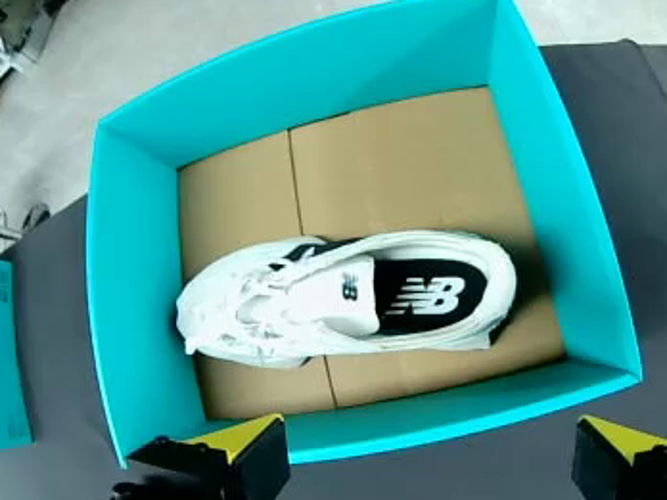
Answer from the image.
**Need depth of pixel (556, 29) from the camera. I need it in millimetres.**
Its depth is about 1171 mm.

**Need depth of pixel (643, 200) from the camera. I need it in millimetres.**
Its depth is about 306 mm.

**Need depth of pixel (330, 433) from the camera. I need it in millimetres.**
Its depth is about 247 mm.

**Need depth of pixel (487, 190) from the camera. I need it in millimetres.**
Its depth is about 346 mm.

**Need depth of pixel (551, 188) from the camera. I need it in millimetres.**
Its depth is about 259 mm.

